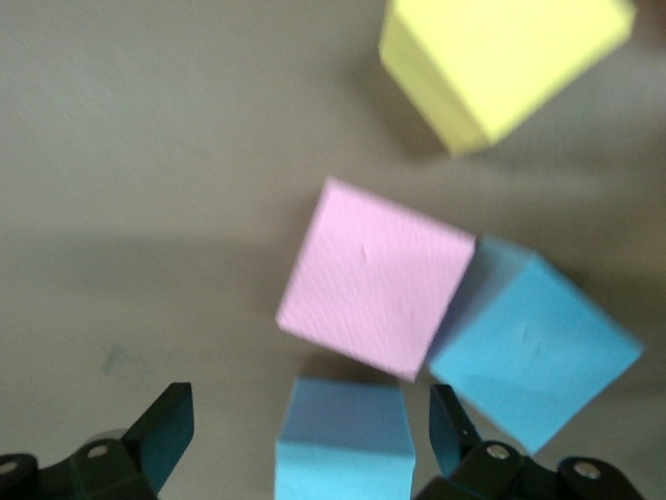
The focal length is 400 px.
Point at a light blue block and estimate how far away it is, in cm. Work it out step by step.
Pixel: (343, 442)
Endpoints: (278, 438), (411, 438)
Size in pixels = 411 − 278 = 133 px
True size ≈ 6.1 cm
Depth = focal length × true size / size in pixels = 400 × 6.1 / 133 = 18.3 cm
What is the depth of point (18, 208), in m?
0.222
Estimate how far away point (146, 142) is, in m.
0.213
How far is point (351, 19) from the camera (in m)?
0.200
